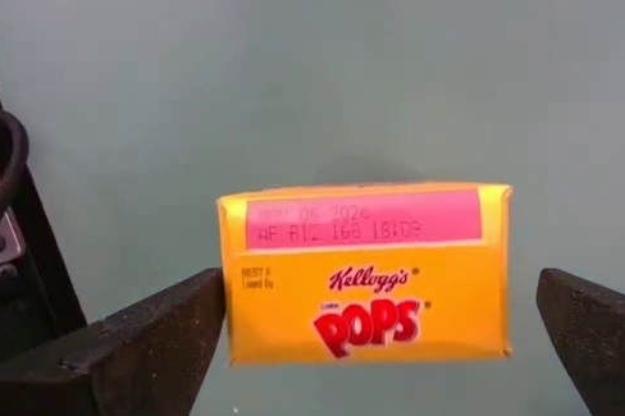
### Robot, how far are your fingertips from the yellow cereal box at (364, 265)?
1.6 centimeters

